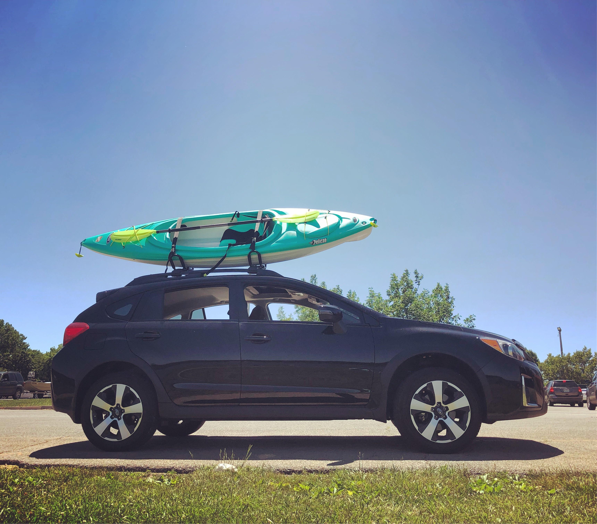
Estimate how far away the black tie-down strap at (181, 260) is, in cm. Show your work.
Opposite edges: (171, 250), (187, 269)
Real span ≈ 34.7 cm
Span in the image = √((187 - 171)² + (269 - 250)²) = 25 px
Focal length ≈ 460 px
Distance = focal length × real span / span in the image = 460 × 34.7 / 25 = 638.5 cm
